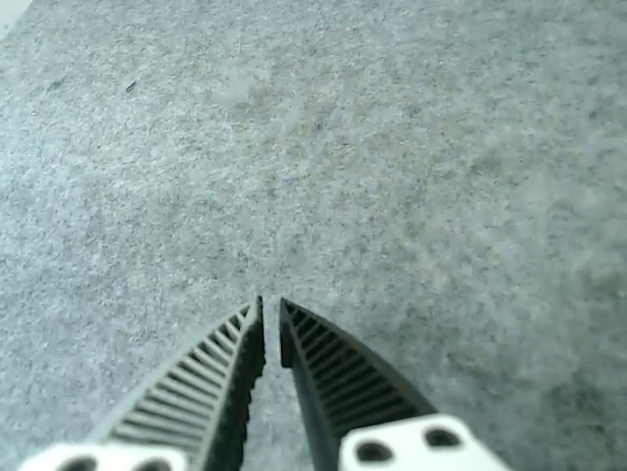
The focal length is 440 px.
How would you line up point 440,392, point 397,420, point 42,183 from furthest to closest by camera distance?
point 42,183, point 440,392, point 397,420

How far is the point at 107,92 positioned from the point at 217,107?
59 millimetres

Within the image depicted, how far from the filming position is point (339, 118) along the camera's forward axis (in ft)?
0.64

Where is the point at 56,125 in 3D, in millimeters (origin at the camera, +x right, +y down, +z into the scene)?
(-120, -52, 216)

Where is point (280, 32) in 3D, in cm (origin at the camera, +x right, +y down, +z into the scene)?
(-1.2, -9.7, 21.6)

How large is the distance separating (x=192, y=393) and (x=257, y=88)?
0.15 m

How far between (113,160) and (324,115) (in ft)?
0.32

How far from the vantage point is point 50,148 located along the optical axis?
211mm

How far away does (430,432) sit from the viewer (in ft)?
0.26

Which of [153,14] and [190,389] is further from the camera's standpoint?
[153,14]

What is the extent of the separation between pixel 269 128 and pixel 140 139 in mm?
60

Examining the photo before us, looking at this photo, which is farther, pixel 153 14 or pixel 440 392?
pixel 153 14

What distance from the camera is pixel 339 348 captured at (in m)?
0.11

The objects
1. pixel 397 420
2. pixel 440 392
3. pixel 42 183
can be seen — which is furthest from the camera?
pixel 42 183

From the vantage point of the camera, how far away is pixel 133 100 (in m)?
0.21

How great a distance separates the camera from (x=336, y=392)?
0.10m

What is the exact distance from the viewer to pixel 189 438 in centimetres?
8.4

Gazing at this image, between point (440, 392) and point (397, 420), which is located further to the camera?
point (440, 392)

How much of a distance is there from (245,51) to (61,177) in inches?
4.09

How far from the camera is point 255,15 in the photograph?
22.3cm

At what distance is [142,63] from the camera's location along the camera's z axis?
0.22 m

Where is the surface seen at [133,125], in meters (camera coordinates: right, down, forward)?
(-0.080, -0.050, 0.208)

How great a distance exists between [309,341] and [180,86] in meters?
0.15
